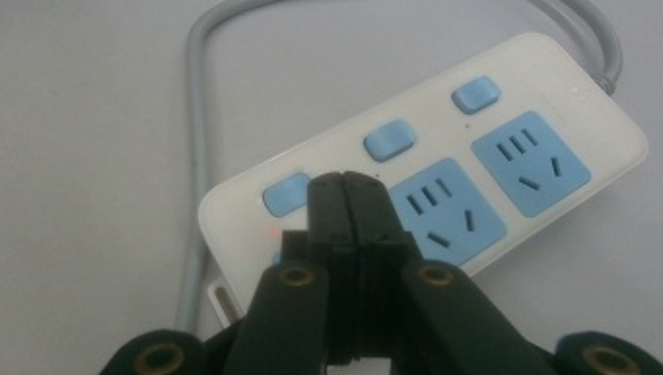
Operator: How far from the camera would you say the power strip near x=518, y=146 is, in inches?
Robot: 6.5 in
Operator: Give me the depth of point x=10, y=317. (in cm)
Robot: 14.8 cm
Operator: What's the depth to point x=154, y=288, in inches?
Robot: 6.2 in
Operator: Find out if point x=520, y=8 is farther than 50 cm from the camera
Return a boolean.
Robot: false
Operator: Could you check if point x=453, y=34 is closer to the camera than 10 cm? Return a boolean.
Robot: false
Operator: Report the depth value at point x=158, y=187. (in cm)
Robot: 17.3 cm
